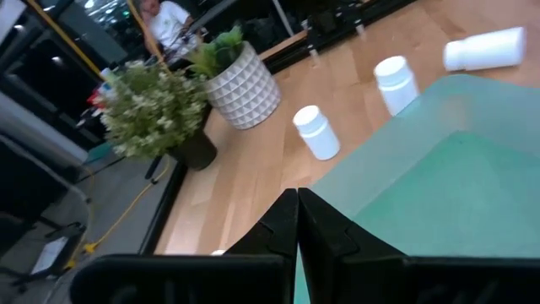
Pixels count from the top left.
Prompt: To set a cup down as far from the green plant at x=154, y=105 as possible, which side of the image should it go on, left or right?
Response: Right

Prompt: Pushing the bottle at x=492, y=50 over toward the green plant: right or left, camera view?
Response: Left

